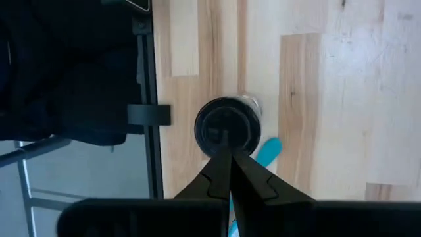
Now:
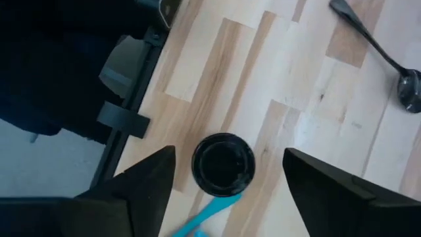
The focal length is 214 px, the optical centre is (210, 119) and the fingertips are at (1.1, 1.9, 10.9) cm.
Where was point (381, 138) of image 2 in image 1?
out of view
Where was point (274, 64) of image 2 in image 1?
out of view
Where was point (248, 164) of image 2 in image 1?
[249, 121]
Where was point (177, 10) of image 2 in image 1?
out of view
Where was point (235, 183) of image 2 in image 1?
[247, 142]
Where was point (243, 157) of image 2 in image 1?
[241, 116]
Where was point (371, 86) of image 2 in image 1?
out of view
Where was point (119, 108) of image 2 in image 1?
[141, 106]
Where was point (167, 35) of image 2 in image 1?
[151, 18]
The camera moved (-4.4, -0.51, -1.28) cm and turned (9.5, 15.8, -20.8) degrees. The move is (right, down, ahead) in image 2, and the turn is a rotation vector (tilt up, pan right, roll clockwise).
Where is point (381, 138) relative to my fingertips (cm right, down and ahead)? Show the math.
In image 1: out of view, so can't triangulate
Depth by eye: about 25.2 cm
Right of the camera: about 20.4 cm
Down from the camera: about 2.3 cm
Offset = (right, down, depth) - fingertips = (20.4, 2.3, 25.2) - (1.1, 1.9, 10.9) = (19.3, 0.4, 14.3) cm
Between the fingers? no
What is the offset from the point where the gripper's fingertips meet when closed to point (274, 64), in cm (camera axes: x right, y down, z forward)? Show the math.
In image 1: out of view, so can't triangulate
Depth by eye: about 25.6 cm
Right of the camera = (x - centre x) * depth / focal length = (274 - 210) * 25.6 / 214 = 7.7 cm
Down from the camera = (y - centre y) * depth / focal length = (64 - 119) * 25.6 / 214 = -6.6 cm
Offset = (right, down, depth) - fingertips = (7.7, -6.6, 25.6) - (1.1, 1.9, 10.9) = (6.6, -8.5, 14.7) cm
Between the fingers? no
